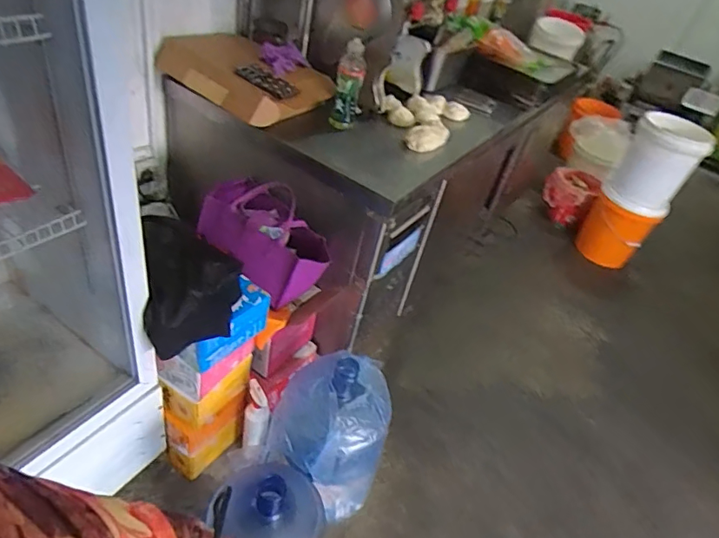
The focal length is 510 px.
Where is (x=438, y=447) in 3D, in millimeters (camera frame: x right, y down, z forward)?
(259, 589, 1666)

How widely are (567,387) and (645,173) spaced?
3.873 ft

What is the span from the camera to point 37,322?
120.3cm

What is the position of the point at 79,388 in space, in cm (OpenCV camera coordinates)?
(-63.7, 27.2, 114.9)

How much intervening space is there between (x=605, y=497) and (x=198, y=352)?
4.545 ft

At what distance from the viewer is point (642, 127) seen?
8.008ft

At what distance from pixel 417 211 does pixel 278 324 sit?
18.74 inches

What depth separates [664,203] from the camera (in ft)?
8.021

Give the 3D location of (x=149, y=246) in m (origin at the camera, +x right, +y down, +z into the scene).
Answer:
(-0.423, -0.045, 1.018)

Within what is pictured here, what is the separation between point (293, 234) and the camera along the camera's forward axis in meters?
1.333

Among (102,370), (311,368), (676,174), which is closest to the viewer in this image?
(102,370)

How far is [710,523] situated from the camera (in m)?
1.595

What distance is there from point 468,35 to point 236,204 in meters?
1.028

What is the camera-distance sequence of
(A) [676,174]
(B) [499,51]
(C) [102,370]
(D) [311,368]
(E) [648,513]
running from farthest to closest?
(A) [676,174], (B) [499,51], (E) [648,513], (D) [311,368], (C) [102,370]

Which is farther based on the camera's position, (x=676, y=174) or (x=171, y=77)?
(x=676, y=174)

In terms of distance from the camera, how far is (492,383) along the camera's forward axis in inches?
76.03

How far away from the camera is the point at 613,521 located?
1.589 meters

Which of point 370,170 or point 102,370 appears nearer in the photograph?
point 102,370

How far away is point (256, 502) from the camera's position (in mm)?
1013

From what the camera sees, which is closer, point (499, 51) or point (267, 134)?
point (267, 134)

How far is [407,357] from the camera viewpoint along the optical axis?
6.218 feet

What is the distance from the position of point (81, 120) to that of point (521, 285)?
200.1 centimetres

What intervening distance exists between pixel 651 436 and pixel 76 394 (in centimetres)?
188.2
